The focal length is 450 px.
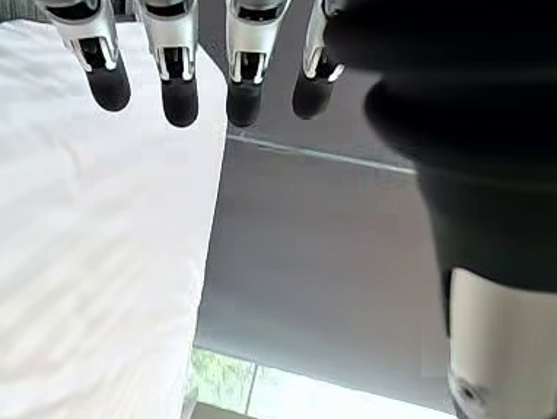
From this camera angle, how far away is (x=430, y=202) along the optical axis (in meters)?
0.083

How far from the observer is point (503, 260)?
78mm

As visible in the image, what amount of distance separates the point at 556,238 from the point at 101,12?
0.122 m

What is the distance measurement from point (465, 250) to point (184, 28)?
0.110 metres

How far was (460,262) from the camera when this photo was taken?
3.39 inches

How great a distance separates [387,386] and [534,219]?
2.339m

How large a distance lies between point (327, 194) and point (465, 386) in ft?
6.217

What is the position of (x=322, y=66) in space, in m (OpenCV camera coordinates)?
(0.013, -0.045, 0.144)

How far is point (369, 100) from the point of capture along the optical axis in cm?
8.2

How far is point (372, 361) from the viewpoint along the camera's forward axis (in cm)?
217.7

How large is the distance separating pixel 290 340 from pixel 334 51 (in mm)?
2227

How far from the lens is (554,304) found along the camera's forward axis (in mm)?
80

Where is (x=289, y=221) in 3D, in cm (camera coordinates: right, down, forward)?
(4.4, 5.2, 204.2)

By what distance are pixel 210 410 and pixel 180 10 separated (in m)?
1.891

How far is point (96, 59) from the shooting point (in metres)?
0.144

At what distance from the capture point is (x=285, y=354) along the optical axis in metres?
2.224

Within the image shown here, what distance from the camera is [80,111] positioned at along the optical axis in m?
0.415

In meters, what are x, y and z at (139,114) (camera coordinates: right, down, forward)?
(-0.167, -0.113, 0.533)
